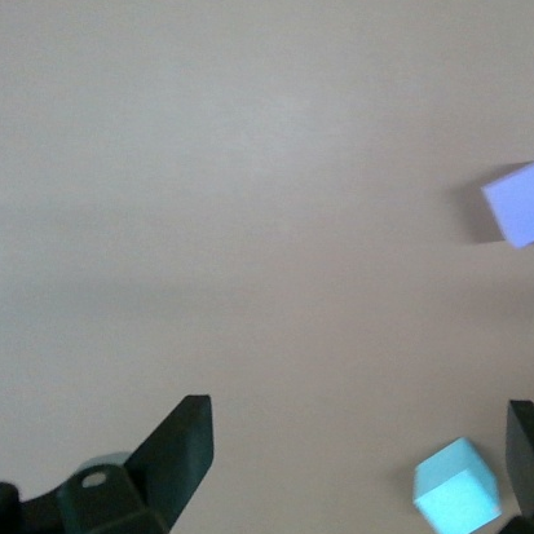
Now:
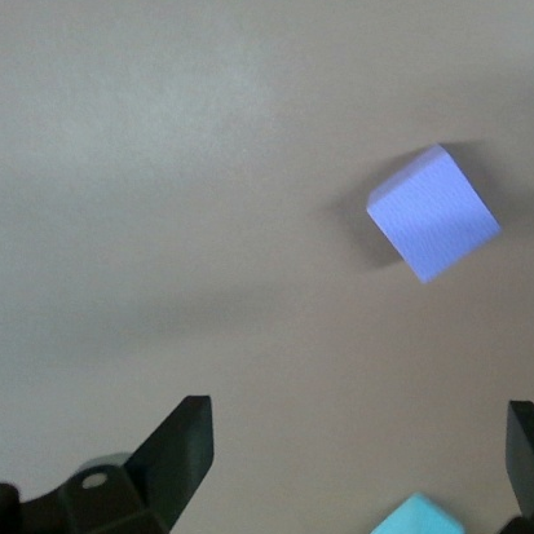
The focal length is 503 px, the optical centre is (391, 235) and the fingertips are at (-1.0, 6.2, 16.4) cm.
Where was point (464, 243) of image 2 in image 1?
out of view
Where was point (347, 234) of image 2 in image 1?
[456, 213]
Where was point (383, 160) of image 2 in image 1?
[495, 165]
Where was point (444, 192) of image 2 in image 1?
out of view
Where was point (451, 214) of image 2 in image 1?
out of view
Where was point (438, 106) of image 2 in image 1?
out of view
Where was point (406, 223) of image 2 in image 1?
[512, 204]
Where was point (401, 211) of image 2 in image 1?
[510, 195]
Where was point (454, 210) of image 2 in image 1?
out of view
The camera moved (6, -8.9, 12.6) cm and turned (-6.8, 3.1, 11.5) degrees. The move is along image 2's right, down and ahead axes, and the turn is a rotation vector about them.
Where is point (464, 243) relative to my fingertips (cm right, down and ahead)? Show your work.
In image 1: out of view, so can't triangulate
Depth by eye ~ 31.0 cm
Right of the camera = (x - centre x) * depth / focal length = (464 - 391) * 31.0 / 503 = 4.5 cm
Down from the camera = (y - centre y) * depth / focal length = (243 - 235) * 31.0 / 503 = 0.5 cm
From the fingertips = (right, down, depth) - fingertips = (4.5, 0.5, 31.0) - (-1.0, 6.2, 16.4) = (5.5, -5.7, 14.6) cm
If I closed now, would that point be between the fingertips? no
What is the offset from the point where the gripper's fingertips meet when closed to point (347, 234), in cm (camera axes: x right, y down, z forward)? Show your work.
In image 1: (456, 213)
Lens distortion: small
Corrected for the turn = (456, 213) rotated by (6.8, -3.1, -11.5) degrees = (418, 143)
Disparity in y = 143 - 234 = -91 px
Pixels from centre = 143 - 235 = -92 px
Depth = (focal length * move down - pixels from centre * move ahead) / disparity = (503 * (-8.9) - (-92) * 12.6) / (-91) = (-4476.7 - (-1159.2)) / (-91) = -3317.5 / (-91) = 36.5 cm
Right of the camera = (x - centre x) * depth / focal length = (347 - 391) * 36.5 / 503 = -3.2 cm
Down from the camera = (y - centre y) * depth / focal length = (234 - 235) * 36.5 / 503 = -0.1 cm
From the fingertips = (right, down, depth) - fingertips = (-3.2, -0.1, 36.5) - (-1.0, 6.2, 16.4) = (-2.2, -6.3, 20.1) cm
If I closed now, would that point be between the fingertips? no
